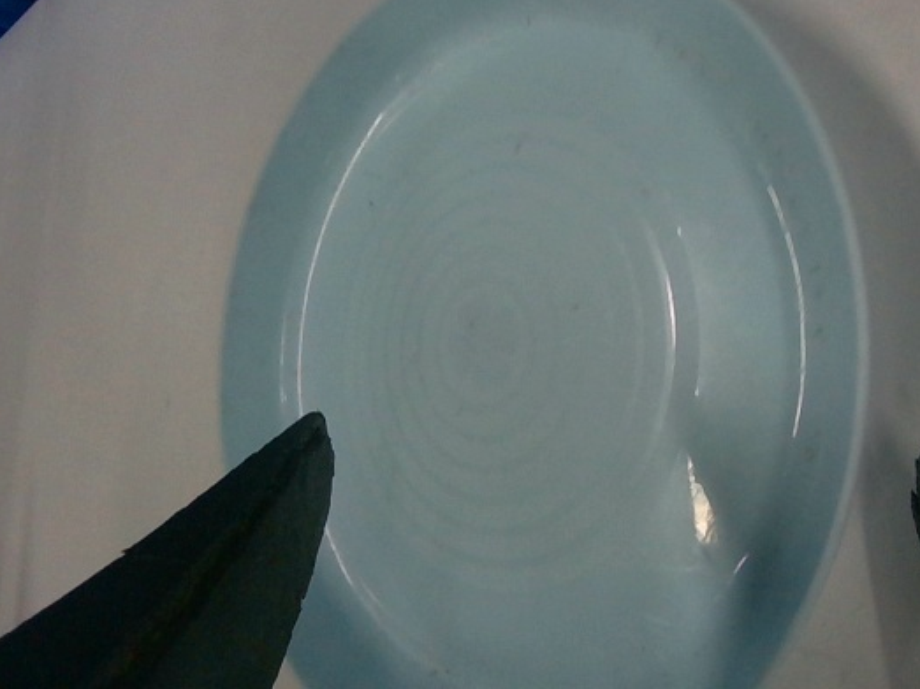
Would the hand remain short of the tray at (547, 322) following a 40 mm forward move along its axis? yes
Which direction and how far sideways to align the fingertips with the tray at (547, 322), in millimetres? That's 12 mm left.
